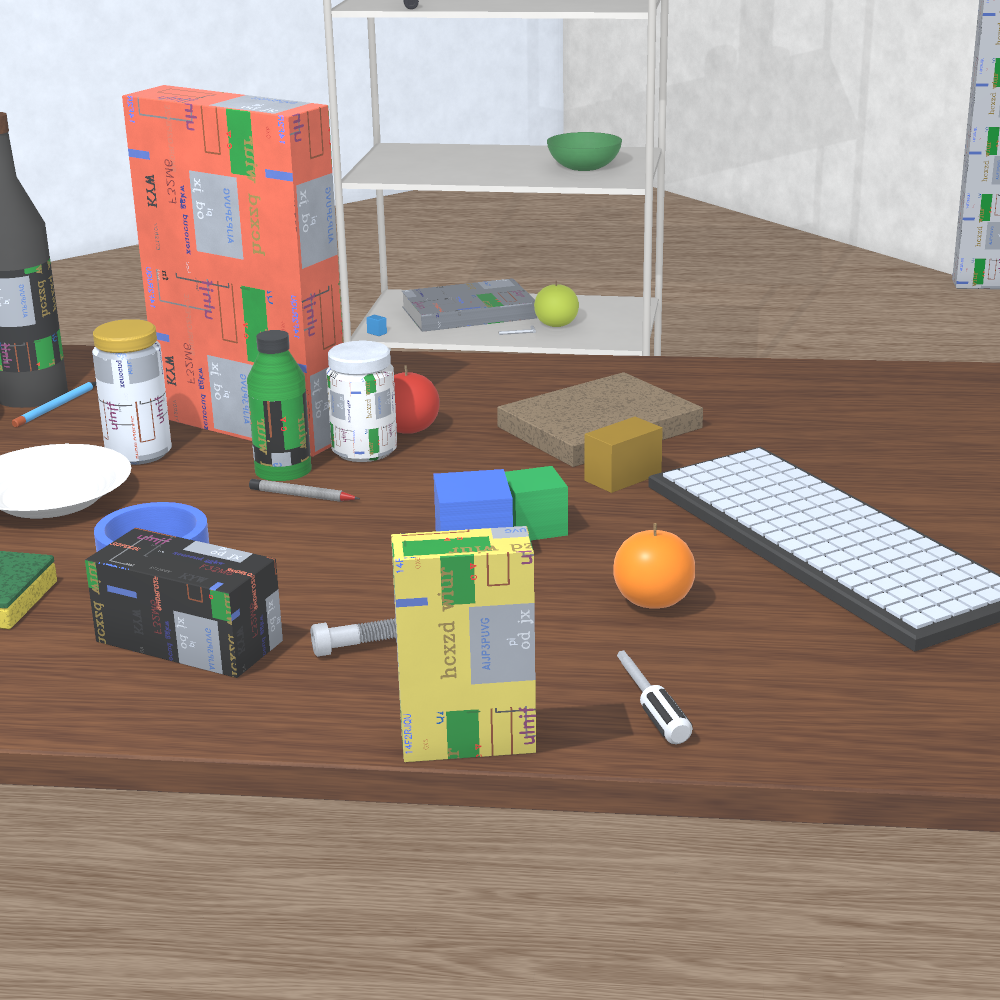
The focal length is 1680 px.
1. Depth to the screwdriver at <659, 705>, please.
Estimated at 118 cm.
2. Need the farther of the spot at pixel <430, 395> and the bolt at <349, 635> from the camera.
The spot at pixel <430, 395> is deeper.
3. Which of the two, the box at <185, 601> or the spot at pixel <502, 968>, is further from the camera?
Probably the spot at pixel <502, 968>.
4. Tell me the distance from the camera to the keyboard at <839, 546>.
The depth is 141 cm.
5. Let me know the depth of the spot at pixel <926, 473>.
158 cm or so.
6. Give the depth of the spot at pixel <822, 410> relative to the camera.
173 cm.
